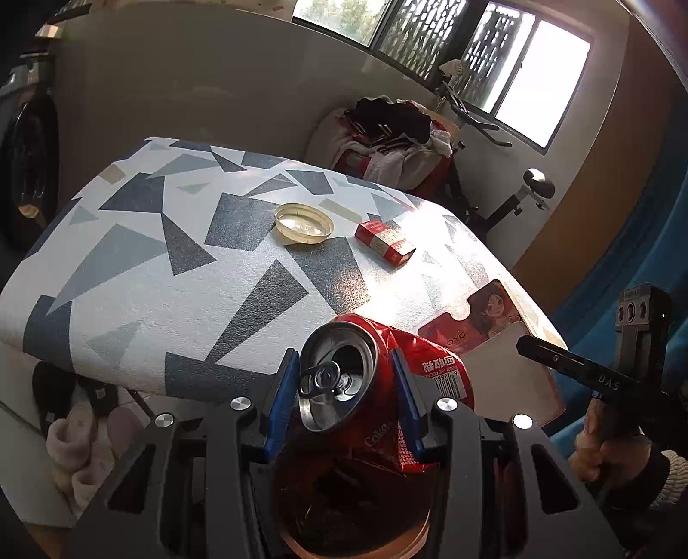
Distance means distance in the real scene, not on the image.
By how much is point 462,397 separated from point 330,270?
0.800 ft

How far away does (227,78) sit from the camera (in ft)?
2.555

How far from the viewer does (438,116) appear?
1170 mm

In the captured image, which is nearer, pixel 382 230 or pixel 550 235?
pixel 382 230

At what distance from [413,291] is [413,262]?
0.259 ft

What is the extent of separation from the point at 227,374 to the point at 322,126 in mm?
1341

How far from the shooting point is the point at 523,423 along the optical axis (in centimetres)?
6.0

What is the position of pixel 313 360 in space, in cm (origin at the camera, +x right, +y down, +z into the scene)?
(-1.4, 3.6, 12.2)

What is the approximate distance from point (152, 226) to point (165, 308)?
139 mm

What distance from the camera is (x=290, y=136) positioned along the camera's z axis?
3.934 ft

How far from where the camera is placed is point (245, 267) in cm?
28.2

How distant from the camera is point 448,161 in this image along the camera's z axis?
1.173 metres

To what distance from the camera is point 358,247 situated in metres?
0.401

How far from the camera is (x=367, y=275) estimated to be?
1.161 ft

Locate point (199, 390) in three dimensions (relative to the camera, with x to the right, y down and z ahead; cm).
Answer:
(-11.2, 8.2, 17.5)

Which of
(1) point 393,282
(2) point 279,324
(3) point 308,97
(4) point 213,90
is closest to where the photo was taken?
(2) point 279,324

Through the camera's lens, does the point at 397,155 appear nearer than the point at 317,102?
Yes

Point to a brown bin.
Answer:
[353,516]
